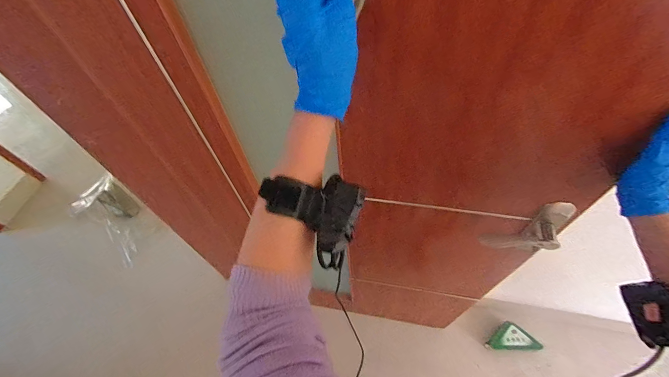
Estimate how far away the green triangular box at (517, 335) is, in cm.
138.2
